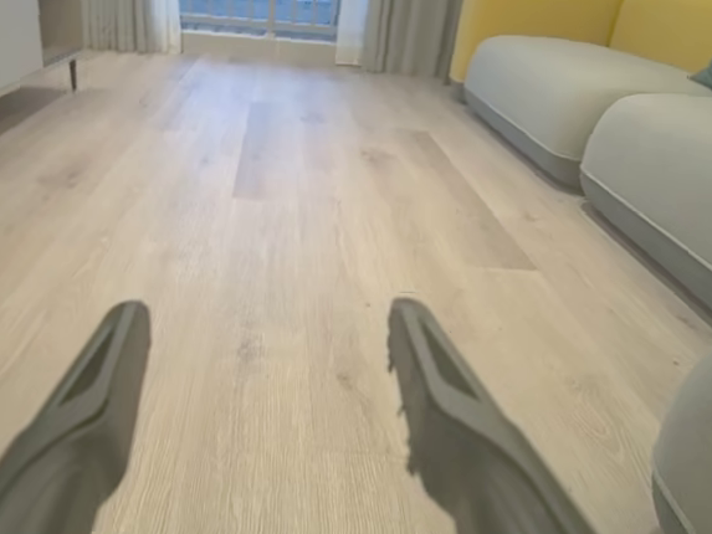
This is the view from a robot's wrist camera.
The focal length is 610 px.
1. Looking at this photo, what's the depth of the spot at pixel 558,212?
I'd say 70.1 in.
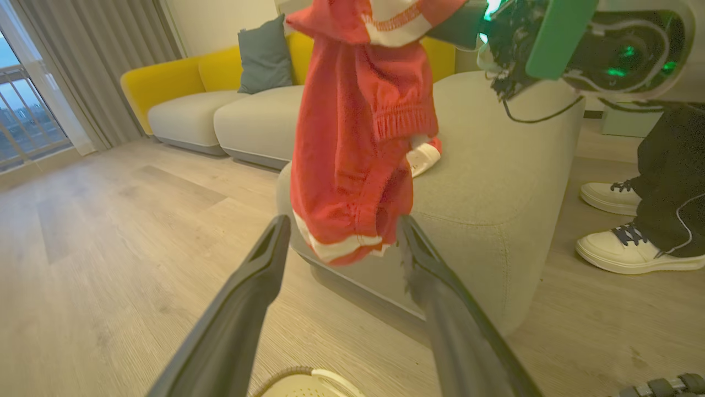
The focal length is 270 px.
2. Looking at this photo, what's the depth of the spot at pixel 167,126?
I'd say 83.0 in.
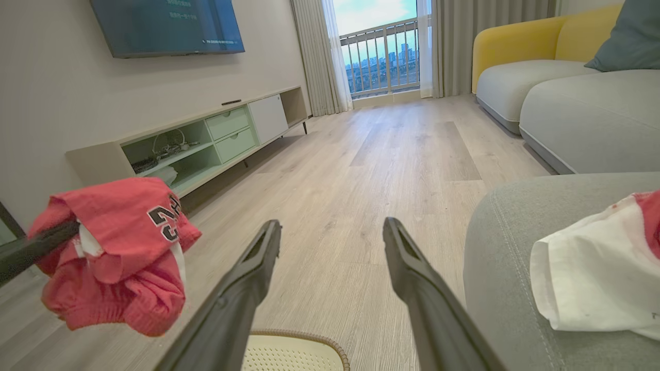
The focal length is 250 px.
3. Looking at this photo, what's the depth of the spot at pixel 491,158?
I'd say 53.7 in.
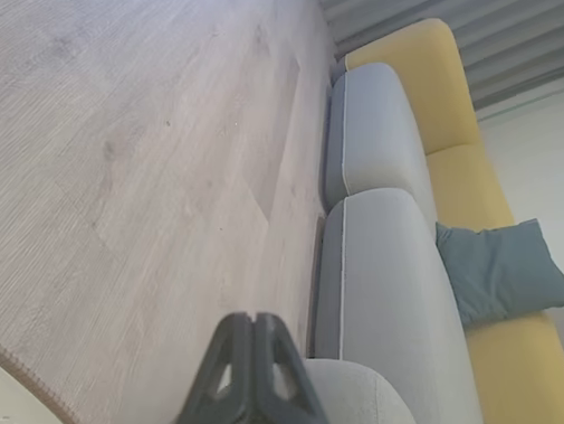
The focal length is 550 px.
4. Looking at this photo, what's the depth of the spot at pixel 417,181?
I'd say 81.4 in.
